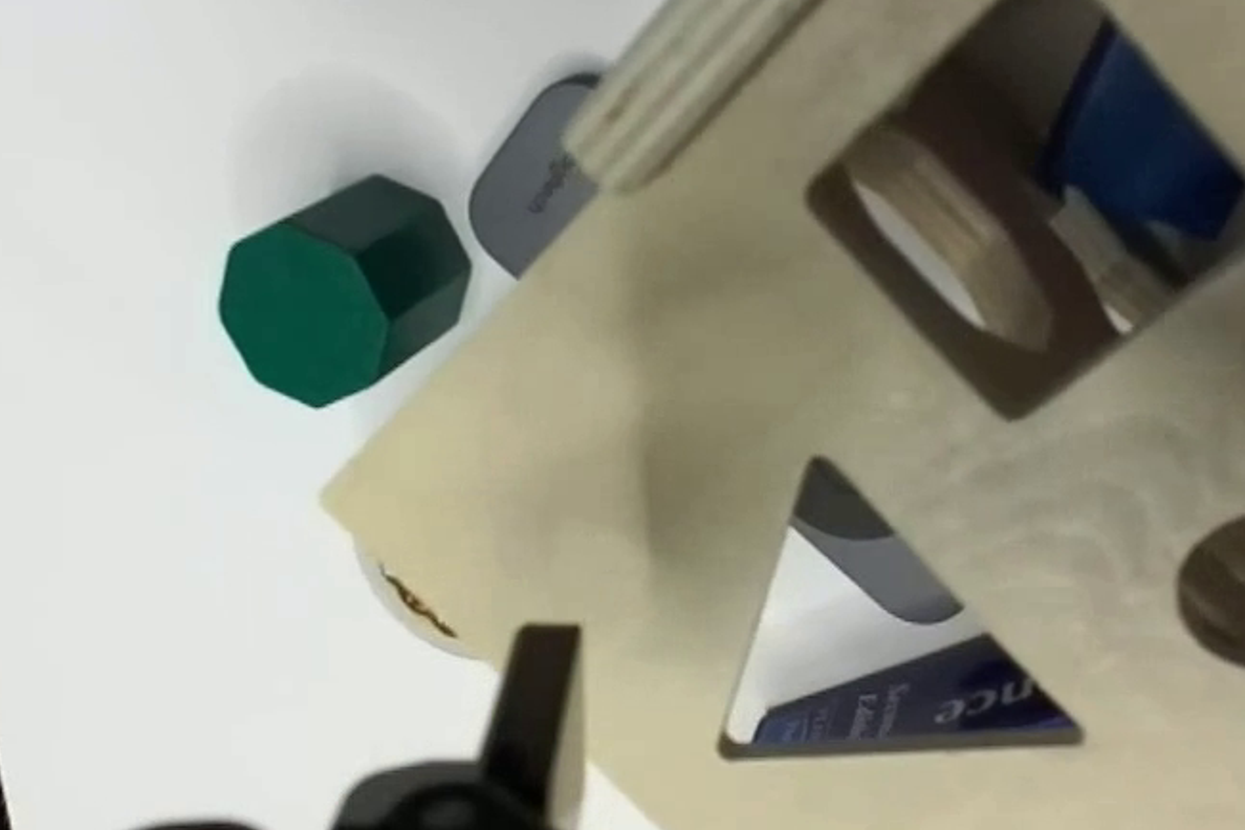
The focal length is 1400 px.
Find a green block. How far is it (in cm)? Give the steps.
Location: (347, 278)
Opposite edges: (237, 347), (456, 237)
Size in the image = √((456 - 237)² + (347 - 237)²) = 245 px
Real size ≈ 5.2 cm
Distance from the camera = focal length · real size / size in the image = 1400 · 5.2 / 245 = 29.7 cm
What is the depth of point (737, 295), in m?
0.154
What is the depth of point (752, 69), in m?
0.140
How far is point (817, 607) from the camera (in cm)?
33.0
